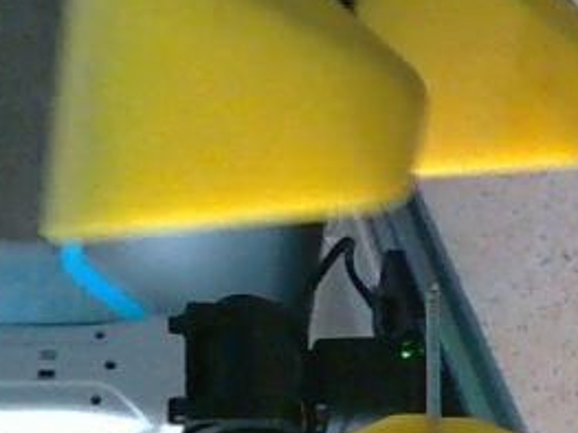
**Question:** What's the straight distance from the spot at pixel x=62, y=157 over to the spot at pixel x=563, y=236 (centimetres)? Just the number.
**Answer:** 29.7

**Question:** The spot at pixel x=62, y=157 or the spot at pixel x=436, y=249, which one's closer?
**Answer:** spot at pixel x=62, y=157

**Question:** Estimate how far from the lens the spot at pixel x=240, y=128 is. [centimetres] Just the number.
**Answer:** 9.0

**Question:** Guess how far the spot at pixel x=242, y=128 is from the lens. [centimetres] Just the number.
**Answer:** 9.0

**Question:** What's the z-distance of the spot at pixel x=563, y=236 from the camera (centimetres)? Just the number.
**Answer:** 35.5

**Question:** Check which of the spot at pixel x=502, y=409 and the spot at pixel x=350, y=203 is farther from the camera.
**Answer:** spot at pixel x=502, y=409

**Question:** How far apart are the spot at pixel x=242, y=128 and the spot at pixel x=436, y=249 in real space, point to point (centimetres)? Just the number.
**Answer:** 44.2

